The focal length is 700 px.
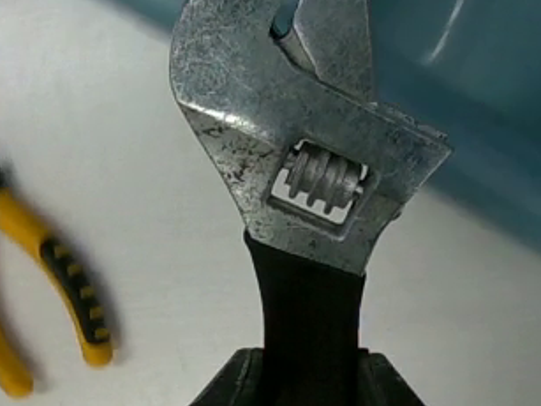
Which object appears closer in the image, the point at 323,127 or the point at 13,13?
the point at 323,127

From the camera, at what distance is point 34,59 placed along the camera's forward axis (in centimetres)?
29.6

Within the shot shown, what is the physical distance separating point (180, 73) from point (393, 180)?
0.041m

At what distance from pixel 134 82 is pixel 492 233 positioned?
158 mm

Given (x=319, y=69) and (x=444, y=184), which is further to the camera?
(x=444, y=184)

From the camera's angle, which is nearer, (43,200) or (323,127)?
(323,127)

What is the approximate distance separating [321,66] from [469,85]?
15.8cm

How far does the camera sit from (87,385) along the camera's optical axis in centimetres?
31.0

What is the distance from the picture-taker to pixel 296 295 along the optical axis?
0.412 ft

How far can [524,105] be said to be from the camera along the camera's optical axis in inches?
10.29

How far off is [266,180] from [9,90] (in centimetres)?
21.1

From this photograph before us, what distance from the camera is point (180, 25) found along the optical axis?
0.120 metres

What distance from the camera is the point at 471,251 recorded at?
279 mm

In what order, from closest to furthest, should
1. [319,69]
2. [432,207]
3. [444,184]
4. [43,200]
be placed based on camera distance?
1. [319,69]
2. [444,184]
3. [432,207]
4. [43,200]

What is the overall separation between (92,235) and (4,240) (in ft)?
0.131

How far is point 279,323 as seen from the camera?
0.127 m

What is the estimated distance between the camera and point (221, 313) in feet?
0.974

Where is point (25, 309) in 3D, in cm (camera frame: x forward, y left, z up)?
(30.9, 10.8, -4.7)

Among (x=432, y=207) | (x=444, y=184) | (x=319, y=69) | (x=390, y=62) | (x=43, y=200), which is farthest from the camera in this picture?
(x=43, y=200)

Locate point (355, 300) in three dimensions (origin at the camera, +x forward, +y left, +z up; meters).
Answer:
(0.126, -0.016, -0.018)

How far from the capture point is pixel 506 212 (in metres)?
0.188

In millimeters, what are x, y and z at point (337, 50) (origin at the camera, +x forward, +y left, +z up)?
(119, -11, 25)

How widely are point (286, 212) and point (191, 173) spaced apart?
0.567ft
